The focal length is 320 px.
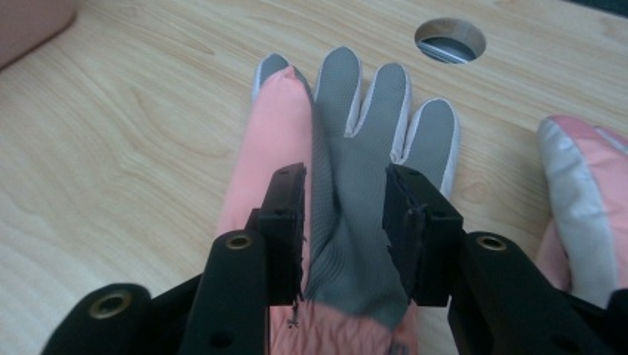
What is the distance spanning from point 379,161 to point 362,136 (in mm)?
18

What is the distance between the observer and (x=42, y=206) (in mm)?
186

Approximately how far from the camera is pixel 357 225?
0.115 m

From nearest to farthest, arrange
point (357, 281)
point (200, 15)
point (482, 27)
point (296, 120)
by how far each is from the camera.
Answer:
point (357, 281) → point (296, 120) → point (482, 27) → point (200, 15)

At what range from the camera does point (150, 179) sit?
0.190 meters

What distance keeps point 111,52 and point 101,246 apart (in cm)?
16.1

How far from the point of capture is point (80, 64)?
0.245 metres

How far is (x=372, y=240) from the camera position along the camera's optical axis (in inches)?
4.29

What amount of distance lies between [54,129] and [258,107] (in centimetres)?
16.7

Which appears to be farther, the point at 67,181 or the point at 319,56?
the point at 319,56

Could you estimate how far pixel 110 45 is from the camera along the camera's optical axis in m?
0.254

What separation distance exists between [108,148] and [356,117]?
157 mm

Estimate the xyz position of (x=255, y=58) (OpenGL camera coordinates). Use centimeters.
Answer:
(-4.2, 8.7, -23.5)

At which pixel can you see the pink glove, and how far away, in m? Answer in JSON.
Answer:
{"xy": [326, 222], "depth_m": 0.119}

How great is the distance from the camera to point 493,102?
0.664 ft

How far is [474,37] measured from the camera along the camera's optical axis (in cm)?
23.8

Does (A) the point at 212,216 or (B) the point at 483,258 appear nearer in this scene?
(B) the point at 483,258

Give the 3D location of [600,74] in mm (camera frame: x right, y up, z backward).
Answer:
(187, 67, -208)
